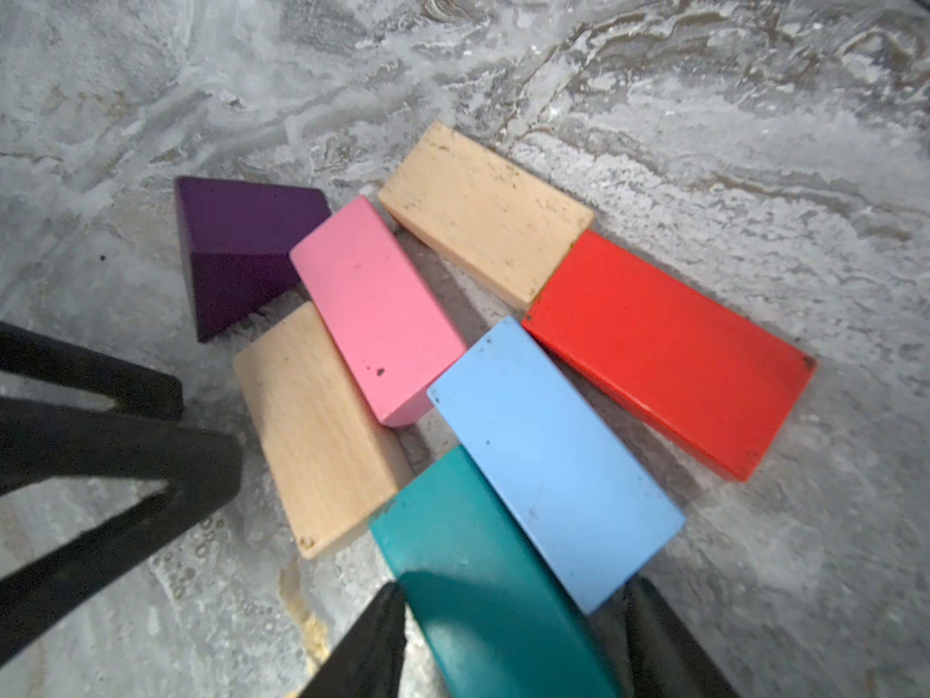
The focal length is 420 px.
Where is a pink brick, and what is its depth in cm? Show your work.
Location: (396, 337)
Opposite edges: (335, 343), (425, 283)
Size in the image = sqrt((425 - 335)^2 + (343 - 283)^2) = 108 px
True size: about 2.8 cm
Distance from the camera = focal length * true size / size in the image = 420 * 2.8 / 108 = 10.9 cm
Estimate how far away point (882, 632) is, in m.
0.085
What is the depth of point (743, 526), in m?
0.094
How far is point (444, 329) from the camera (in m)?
0.107
